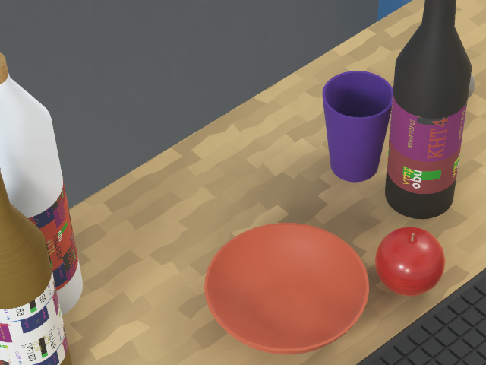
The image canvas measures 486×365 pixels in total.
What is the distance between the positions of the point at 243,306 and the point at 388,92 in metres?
0.284

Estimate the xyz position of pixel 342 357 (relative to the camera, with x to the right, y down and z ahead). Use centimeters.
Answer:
(9.9, 17.2, 121.3)

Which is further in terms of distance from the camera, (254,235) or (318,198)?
(318,198)

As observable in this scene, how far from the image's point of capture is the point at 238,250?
127.2 cm

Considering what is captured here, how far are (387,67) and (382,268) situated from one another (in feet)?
1.179

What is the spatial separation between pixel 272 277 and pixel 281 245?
3.4 centimetres

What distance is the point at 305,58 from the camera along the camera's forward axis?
9.303ft

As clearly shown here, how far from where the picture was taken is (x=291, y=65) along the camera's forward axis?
2.822 meters

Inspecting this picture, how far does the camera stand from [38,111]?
1104mm

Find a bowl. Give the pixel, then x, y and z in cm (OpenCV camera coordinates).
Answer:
(286,287), at (4.5, 10.9, 127.1)

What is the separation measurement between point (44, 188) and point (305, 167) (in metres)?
0.367

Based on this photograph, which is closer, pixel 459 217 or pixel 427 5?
pixel 427 5

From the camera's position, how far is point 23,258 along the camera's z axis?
1051mm

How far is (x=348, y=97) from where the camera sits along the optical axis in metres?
1.364

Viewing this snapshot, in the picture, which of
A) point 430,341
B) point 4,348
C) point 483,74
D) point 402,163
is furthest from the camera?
point 483,74

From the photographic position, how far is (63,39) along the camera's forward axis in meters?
2.907

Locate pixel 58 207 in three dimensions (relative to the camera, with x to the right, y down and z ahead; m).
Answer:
(-0.176, 0.023, 1.165)

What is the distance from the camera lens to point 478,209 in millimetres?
1344
